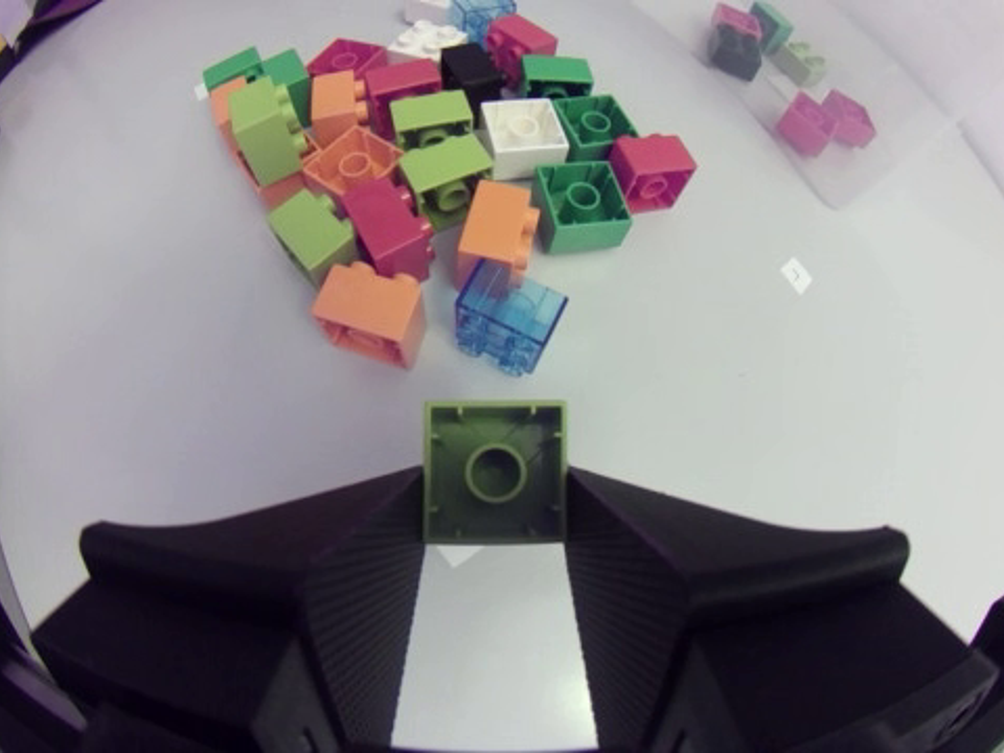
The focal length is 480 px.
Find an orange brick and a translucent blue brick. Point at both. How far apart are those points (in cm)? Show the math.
Orange brick: pixel (369, 306), depth ≈ 14.4 cm
Translucent blue brick: pixel (509, 314), depth ≈ 14.7 cm
Difference across the image ≈ 4.4 cm
Depth difference = 14.7 − 14.4 = 0.3 cm
Total distance = √(difference across the image² + depth difference²) = √(4.4² + 0.3²) = 4.4 cm
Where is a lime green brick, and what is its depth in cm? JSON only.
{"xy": [314, 233], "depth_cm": 15.1}
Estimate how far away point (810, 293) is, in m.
0.198
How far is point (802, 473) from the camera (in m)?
0.169
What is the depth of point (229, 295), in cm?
17.4
